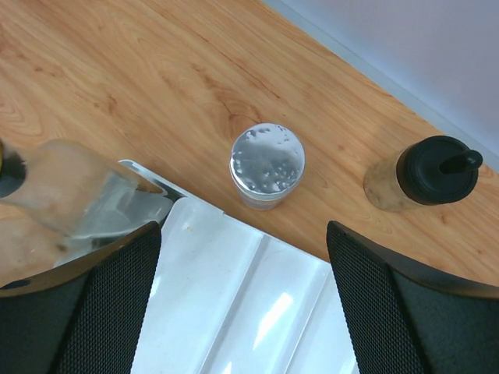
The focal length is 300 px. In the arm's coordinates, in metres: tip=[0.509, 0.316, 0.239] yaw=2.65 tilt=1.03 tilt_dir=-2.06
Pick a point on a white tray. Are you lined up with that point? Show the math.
White tray: at (243, 303)
Where the gripper would land if lowered straight down: (245, 232)
Offset right in the picture ≈ -0.003 m
Offset up in the picture ≈ -0.082 m
Picture right, in the arm's axes = (cos(yaw), sin(yaw)) = (cos(2.65), sin(2.65)) = (-0.882, 0.472)
Picture up, in the arm's axes = (-sin(yaw), cos(yaw)) = (-0.472, -0.882)
Move = offset right · picture right + offset up · picture up = -0.003 · (-0.882, 0.472) + (-0.082) · (-0.472, -0.882) = (0.041, 0.071) m
Goal = tip + move = (0.509, 0.316) + (0.041, 0.071) = (0.550, 0.387) m
Length of the move = √(0.041² + 0.071²) = 0.082 m
Lined up (within 0.02 m)? 0.082 ≥ 0.02, so no
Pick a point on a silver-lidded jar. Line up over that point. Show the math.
Silver-lidded jar: at (267, 156)
Where the gripper would land if lowered straight down: (245, 232)
Offset right in the picture ≈ 0.017 m
Offset up in the picture ≈ 0.055 m
Picture right, in the arm's axes = (cos(yaw), sin(yaw)) = (cos(2.65), sin(2.65)) = (-0.882, 0.472)
Picture up, in the arm's axes = (-sin(yaw), cos(yaw)) = (-0.472, -0.882)
Move = offset right · picture right + offset up · picture up = 0.017 · (-0.882, 0.472) + 0.055 · (-0.472, -0.882) = (-0.041, -0.040) m
Goal = tip + move = (0.509, 0.316) + (-0.041, -0.040) = (0.468, 0.276) m
Length of the move = √((-0.041)² + (-0.040)²) = 0.057 m
Lined up to begin with (within 0.02 m)? 0.057 ≥ 0.02, so no
